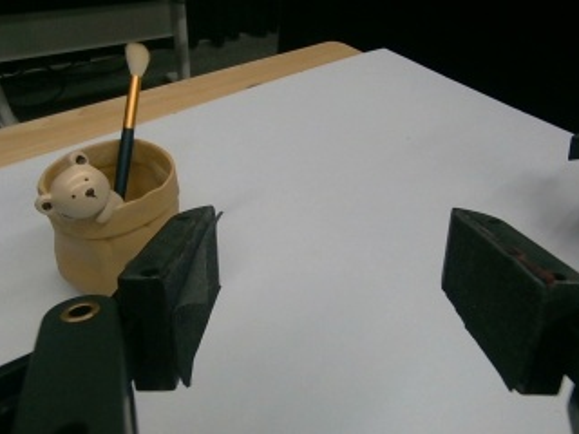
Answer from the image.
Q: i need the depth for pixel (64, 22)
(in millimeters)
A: About 1430 millimeters from the camera.
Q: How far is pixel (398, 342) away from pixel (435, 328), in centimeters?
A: They're about 3.2 centimeters apart.
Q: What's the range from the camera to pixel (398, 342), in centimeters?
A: Maybe 26.5 centimeters.
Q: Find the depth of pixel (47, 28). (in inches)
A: 55.4 inches.
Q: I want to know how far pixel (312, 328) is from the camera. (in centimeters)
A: Depth: 26.6 centimeters.
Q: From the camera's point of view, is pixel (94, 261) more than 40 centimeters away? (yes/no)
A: no
